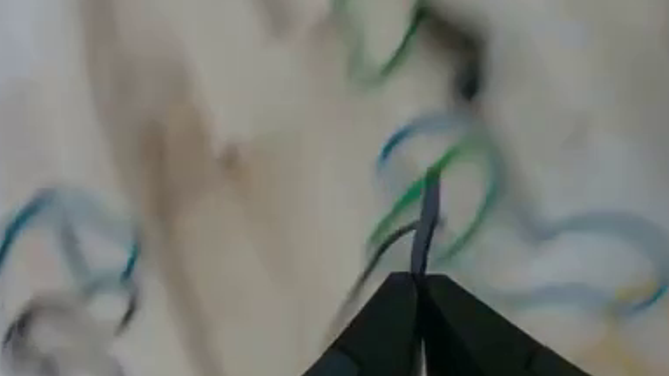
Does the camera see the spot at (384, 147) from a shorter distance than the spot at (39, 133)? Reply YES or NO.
YES.
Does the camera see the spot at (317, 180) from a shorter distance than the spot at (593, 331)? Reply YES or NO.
NO.
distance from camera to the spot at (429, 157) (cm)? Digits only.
26.3
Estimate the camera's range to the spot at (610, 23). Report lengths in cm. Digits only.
25.4
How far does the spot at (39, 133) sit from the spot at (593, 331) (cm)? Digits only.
30.4
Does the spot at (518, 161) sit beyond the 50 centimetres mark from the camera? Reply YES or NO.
NO.
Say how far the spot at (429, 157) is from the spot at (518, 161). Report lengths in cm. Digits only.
4.0
